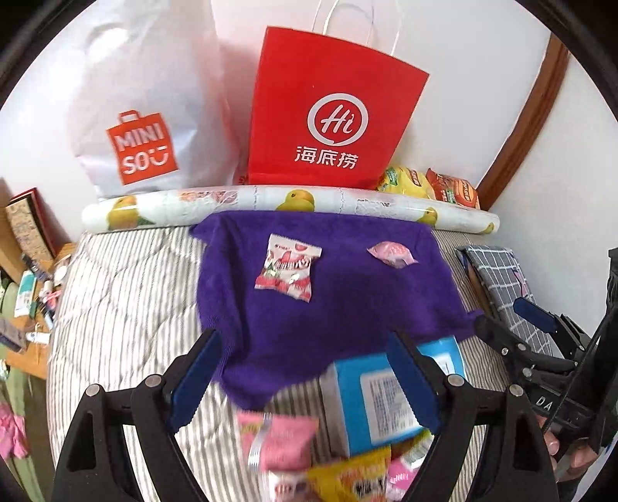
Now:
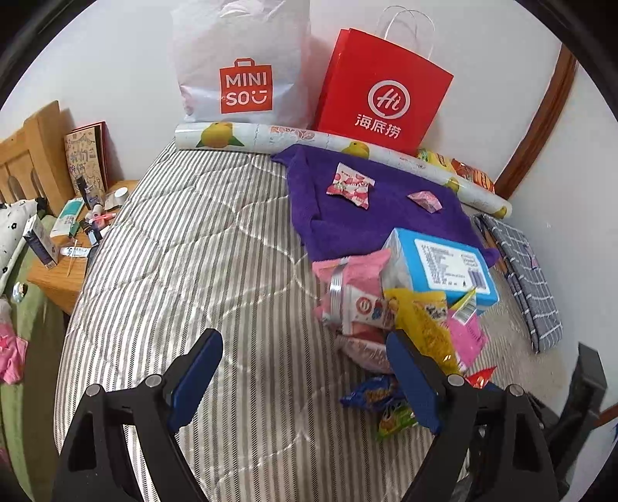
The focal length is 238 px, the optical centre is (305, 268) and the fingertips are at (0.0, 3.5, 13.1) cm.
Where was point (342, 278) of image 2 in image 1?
[260, 453]
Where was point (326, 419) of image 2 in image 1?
out of view
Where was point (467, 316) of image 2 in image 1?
[416, 460]
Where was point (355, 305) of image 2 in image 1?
[273, 490]
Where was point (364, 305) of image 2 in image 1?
[283, 488]
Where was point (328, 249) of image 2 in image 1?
[257, 390]
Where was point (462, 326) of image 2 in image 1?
[409, 472]
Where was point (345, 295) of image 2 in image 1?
[263, 478]
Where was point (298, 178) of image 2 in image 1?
[212, 286]
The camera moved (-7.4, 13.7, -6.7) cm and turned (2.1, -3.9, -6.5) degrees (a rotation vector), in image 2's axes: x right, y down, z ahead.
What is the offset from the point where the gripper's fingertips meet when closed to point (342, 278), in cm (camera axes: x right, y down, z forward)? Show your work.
Same point in image 1: (260, 453)
Lens distortion: too large to triangulate
Depth ≈ 20.1 cm
Right of the camera = (x - centre x) * depth / focal length = (342 - 305) * 20.1 / 238 = 3.1 cm
Down from the camera = (y - centre y) * depth / focal length = (278 - 268) * 20.1 / 238 = 0.8 cm
Offset = (right, down, depth) - fingertips = (3.1, 0.8, 20.1) - (0.0, 3.5, 13.1) = (3.1, -2.7, 7.0) cm
Between the fingers? no
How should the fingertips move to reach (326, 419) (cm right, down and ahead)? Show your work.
Same point in image 1: out of view, so can't triangulate
Depth ≈ 17.3 cm
Right of the camera ≈ 1.8 cm
Down from the camera ≈ 13.0 cm
Offset = (right, down, depth) - fingertips = (1.8, 13.0, 17.3) - (0.0, 3.5, 13.1) = (1.8, 9.5, 4.2) cm
Between the fingers? no
